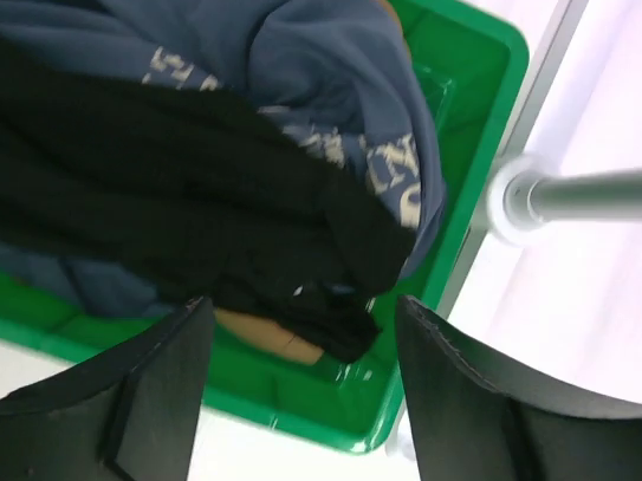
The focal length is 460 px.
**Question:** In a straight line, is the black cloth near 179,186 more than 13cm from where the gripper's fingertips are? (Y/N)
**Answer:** N

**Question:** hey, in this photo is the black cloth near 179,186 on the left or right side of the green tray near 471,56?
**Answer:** Left

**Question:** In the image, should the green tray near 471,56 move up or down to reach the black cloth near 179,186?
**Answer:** Down

